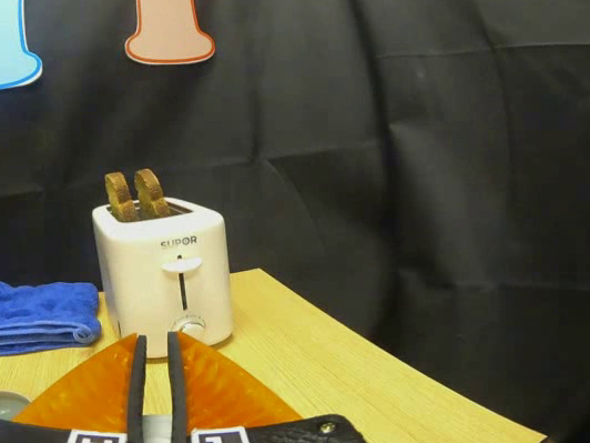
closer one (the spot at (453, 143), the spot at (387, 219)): the spot at (453, 143)
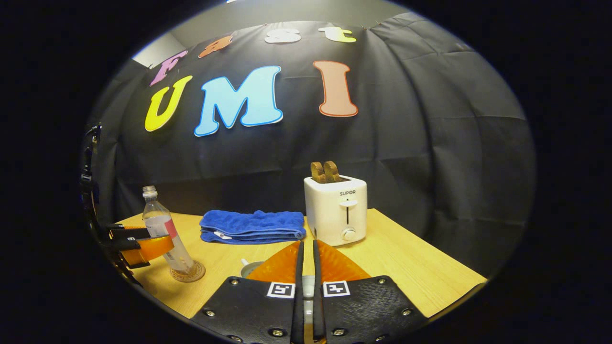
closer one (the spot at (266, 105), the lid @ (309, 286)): the lid @ (309, 286)
